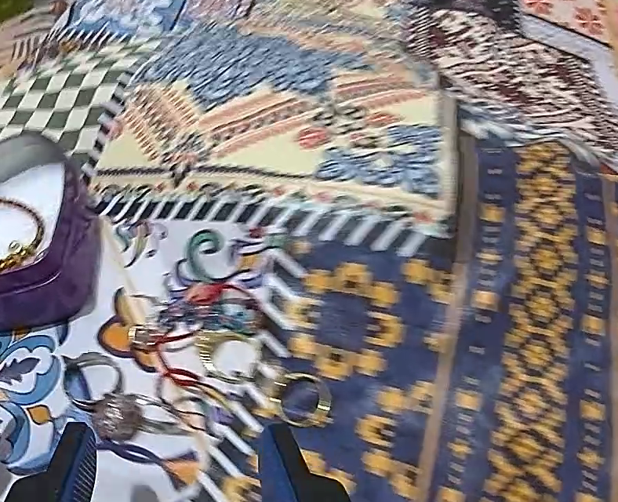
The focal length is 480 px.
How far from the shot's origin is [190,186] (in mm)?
205

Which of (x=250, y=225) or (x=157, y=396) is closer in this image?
(x=157, y=396)

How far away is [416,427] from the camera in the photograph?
159mm

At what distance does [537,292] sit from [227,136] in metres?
0.147

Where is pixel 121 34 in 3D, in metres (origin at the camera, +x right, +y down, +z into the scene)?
(-0.184, -0.240, 0.459)

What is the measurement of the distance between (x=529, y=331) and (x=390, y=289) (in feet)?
0.188

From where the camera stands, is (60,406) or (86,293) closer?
(60,406)

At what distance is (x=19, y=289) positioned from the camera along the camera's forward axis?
15.8 centimetres

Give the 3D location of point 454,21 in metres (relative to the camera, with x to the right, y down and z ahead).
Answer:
(0.177, -0.254, 0.484)

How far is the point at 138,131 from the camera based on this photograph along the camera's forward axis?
23.2 centimetres

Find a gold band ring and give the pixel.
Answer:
(304, 401)

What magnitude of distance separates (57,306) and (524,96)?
0.442 meters

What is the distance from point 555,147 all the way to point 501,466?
5.52 inches

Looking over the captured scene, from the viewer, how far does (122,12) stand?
476 mm

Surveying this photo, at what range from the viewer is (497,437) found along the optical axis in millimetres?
151

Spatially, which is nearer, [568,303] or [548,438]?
[548,438]

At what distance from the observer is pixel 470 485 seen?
0.464 feet

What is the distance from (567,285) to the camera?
6.78 inches
